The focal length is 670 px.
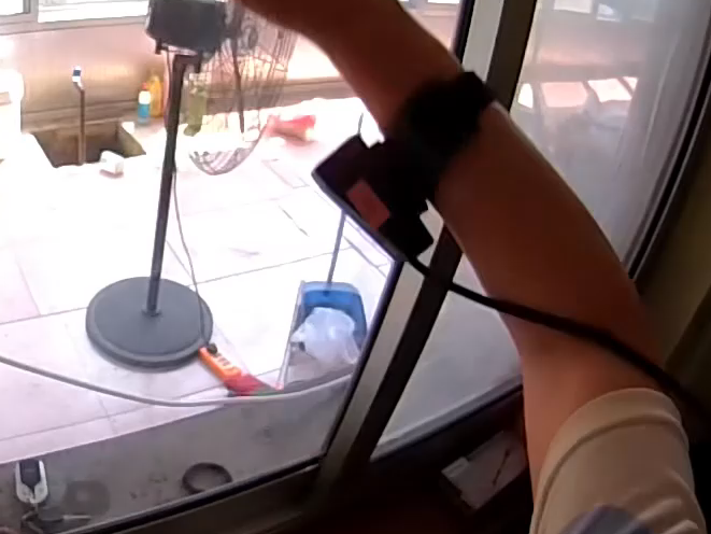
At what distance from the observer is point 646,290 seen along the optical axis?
1066 millimetres

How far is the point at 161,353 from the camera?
6.814ft

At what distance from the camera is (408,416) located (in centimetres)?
89.7

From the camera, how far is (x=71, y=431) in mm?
1669
